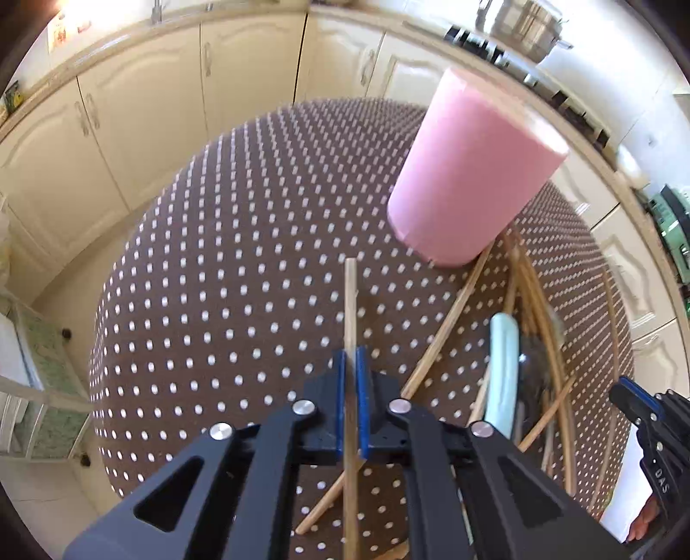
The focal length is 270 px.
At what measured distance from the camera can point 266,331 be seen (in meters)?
0.14

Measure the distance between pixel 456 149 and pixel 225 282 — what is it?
5.72 inches

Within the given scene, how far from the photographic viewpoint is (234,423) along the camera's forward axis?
113mm

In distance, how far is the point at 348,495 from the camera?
0.10 metres

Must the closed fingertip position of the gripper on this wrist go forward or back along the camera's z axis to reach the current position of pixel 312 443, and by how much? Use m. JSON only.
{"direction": "back", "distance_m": 0.063}

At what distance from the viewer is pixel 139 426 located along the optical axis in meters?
0.10

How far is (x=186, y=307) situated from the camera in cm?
13.2

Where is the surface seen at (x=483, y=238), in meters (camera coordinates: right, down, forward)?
(0.088, -0.033, 0.153)

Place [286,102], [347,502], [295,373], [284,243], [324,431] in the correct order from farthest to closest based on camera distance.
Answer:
[286,102]
[284,243]
[295,373]
[347,502]
[324,431]

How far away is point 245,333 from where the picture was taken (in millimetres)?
135

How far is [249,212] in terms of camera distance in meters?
0.17

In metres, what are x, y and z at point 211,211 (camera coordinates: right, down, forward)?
(-0.095, -0.054, 0.163)

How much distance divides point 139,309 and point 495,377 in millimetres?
223

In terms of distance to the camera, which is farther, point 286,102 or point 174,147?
point 286,102

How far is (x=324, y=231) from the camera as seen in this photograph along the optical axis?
6.85 inches

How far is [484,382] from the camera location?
5.84 inches

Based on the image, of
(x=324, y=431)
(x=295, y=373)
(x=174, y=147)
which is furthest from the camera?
(x=174, y=147)

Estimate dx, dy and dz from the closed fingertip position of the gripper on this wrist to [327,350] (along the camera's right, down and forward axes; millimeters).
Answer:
(-10, -1, 10)

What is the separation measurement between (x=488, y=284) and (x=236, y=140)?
9.87 inches

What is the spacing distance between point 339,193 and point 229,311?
0.383ft

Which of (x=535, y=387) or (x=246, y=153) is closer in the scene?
(x=535, y=387)

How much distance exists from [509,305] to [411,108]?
0.956 ft

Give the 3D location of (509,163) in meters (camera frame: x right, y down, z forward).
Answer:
(0.077, -0.059, 0.099)

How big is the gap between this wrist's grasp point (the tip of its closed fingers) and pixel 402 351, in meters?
0.04

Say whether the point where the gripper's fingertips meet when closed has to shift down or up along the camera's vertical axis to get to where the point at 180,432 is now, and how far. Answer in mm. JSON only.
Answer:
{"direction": "down", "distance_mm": 40}

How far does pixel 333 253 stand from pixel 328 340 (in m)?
0.06
